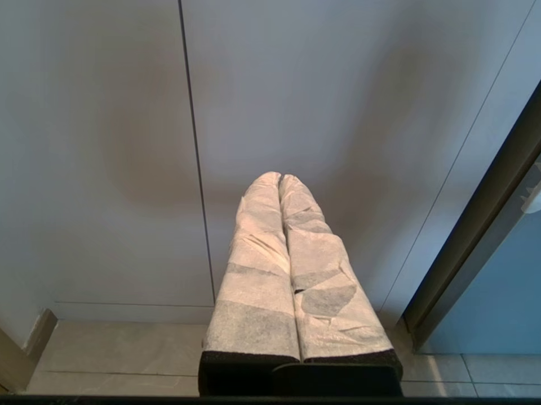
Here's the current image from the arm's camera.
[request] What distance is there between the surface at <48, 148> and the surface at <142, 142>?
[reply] 16.7 centimeters
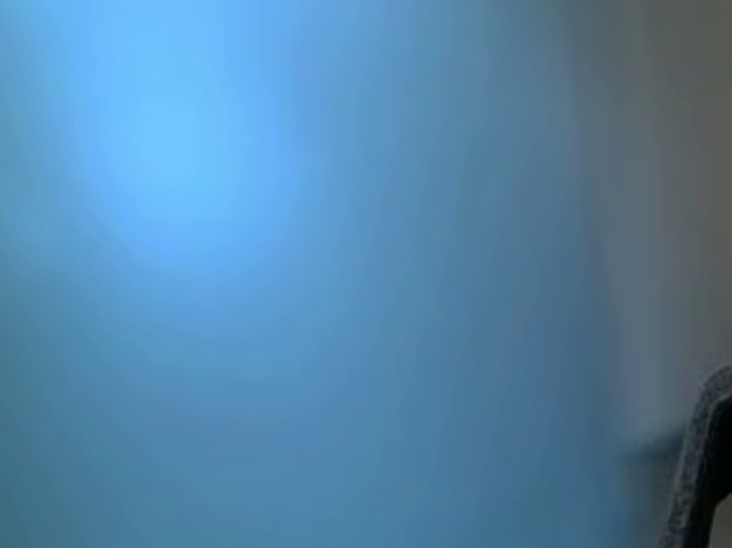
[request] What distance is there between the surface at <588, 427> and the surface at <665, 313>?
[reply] 14.9 centimeters
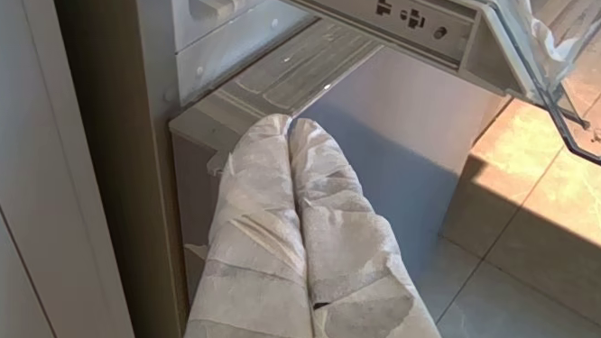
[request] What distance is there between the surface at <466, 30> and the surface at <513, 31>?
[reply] 2.1 centimeters
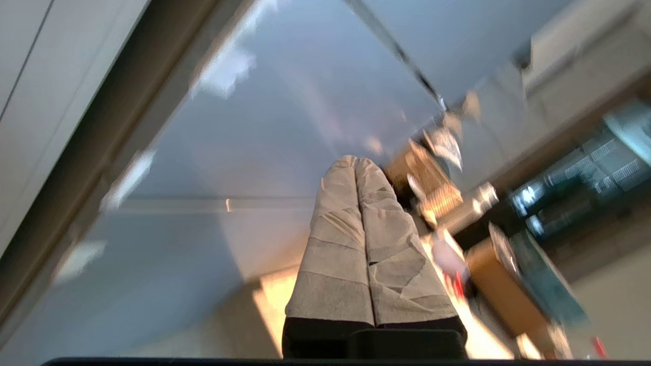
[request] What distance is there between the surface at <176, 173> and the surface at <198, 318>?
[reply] 82.1 centimeters
